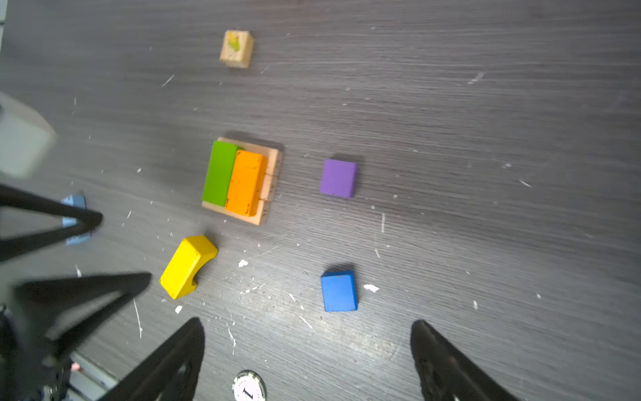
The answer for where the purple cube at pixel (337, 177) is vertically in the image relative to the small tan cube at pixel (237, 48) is down.
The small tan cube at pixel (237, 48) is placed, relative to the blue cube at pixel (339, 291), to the left in this shot.
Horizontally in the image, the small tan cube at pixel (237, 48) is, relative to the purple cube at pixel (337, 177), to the left.
